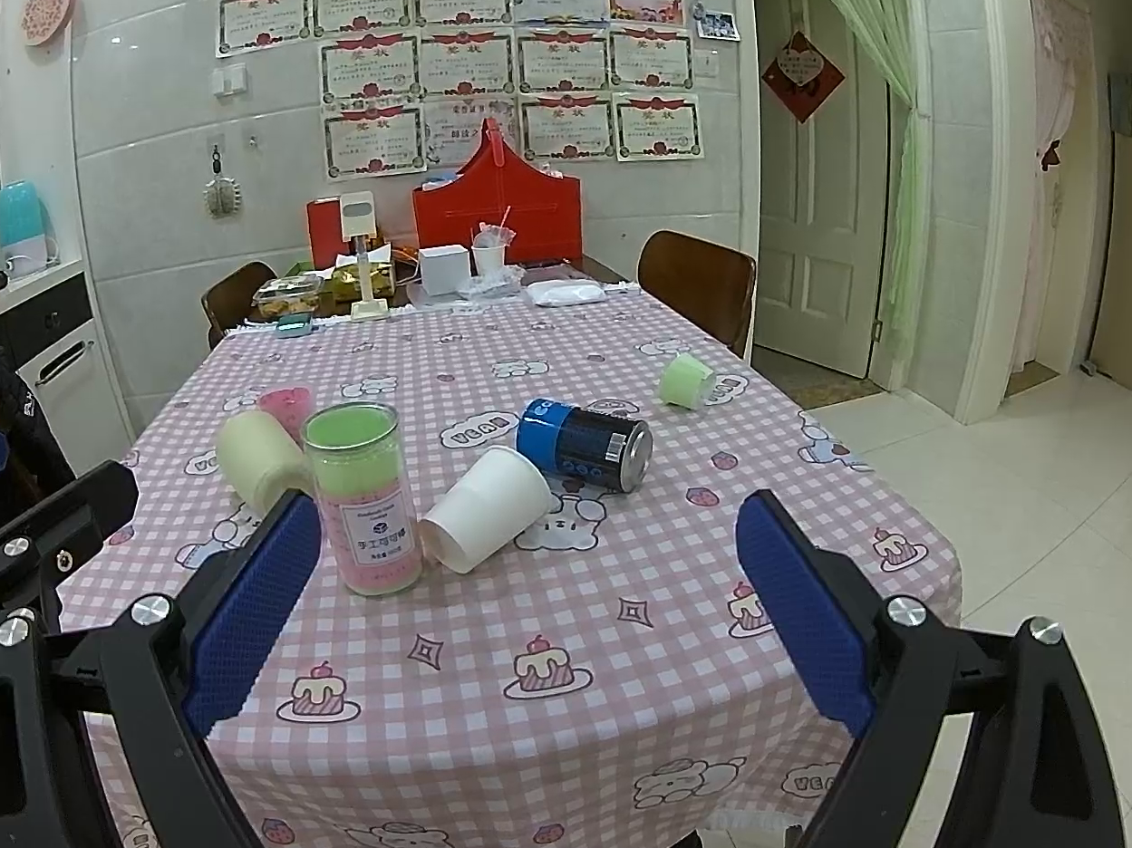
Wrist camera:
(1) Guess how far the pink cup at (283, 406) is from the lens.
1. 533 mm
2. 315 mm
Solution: 1.
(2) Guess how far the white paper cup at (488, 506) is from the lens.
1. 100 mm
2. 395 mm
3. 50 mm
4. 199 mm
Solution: 2.
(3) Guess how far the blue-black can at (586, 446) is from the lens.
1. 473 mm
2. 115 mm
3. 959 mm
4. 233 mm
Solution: 1.
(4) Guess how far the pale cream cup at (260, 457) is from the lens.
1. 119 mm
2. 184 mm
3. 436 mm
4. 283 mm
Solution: 3.
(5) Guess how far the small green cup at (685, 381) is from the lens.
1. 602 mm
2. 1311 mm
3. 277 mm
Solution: 1.
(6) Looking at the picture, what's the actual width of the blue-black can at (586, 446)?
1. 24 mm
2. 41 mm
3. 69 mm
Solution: 3.
